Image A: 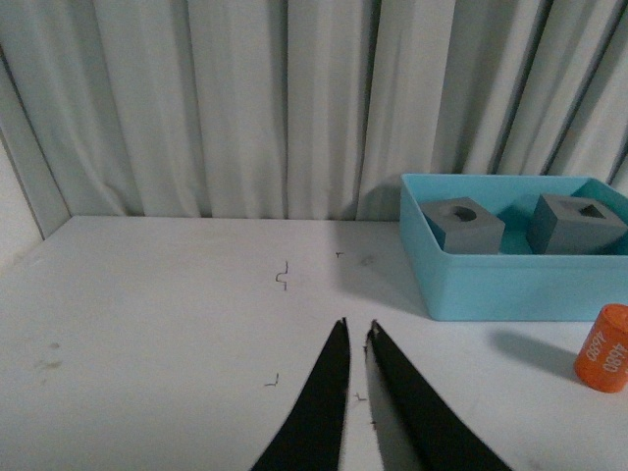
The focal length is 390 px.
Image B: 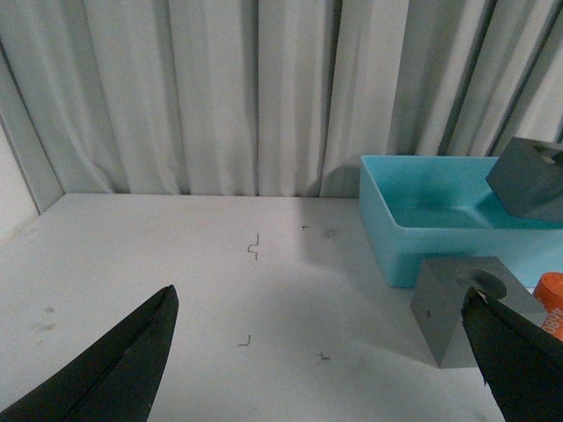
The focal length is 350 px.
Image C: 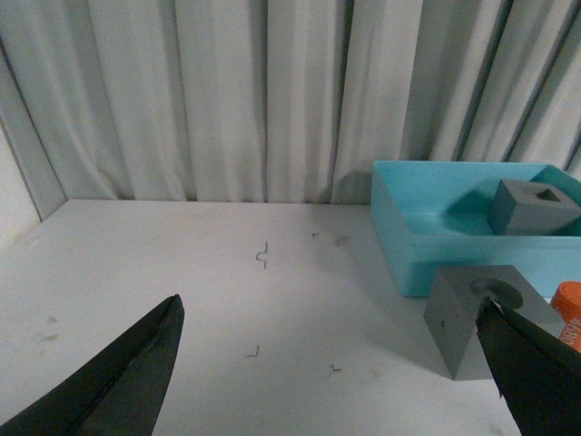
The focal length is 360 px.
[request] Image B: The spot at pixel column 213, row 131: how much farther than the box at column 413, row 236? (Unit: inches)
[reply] The spot at pixel column 213, row 131 is 7.0 inches farther back.
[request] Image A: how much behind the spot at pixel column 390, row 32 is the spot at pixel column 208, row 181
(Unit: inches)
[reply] The spot at pixel column 208, row 181 sits 5.1 inches further back.
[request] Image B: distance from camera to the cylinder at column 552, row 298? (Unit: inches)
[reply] 14.1 inches, roughly.
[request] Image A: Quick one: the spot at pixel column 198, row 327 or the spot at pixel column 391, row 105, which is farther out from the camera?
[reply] The spot at pixel column 391, row 105, by depth.
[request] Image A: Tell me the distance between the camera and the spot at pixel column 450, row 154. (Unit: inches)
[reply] Roughly 25.0 inches from the viewpoint.
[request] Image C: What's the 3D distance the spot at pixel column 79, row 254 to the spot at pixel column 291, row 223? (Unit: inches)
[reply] 13.3 inches or so.
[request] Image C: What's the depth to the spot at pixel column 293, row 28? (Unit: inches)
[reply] Roughly 20.1 inches.
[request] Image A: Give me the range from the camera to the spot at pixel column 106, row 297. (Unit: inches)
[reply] The spot at pixel column 106, row 297 sits about 20.2 inches away.
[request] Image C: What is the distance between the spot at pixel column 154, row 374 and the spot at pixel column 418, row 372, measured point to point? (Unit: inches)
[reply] It comes to 14.4 inches.
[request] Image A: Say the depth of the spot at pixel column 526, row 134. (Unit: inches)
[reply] It's about 23.4 inches away.
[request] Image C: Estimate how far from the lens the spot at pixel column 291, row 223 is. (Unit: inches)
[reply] Roughly 24.8 inches from the viewpoint.
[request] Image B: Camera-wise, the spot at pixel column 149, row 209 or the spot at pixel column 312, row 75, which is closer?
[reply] The spot at pixel column 312, row 75 is closer.
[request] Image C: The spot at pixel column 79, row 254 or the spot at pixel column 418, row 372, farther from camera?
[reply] The spot at pixel column 79, row 254 is the farther one.
